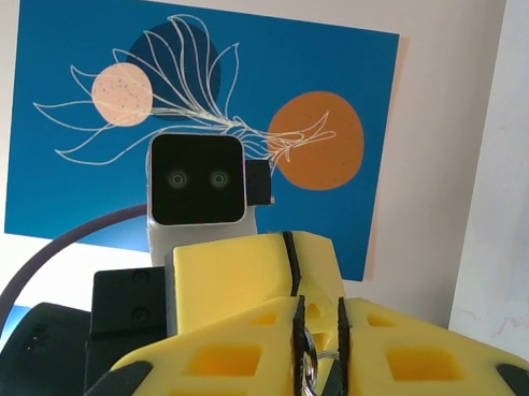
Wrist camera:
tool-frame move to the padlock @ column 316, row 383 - 0 centimeters to the left, 5 centimeters down, 2 centimeters forward
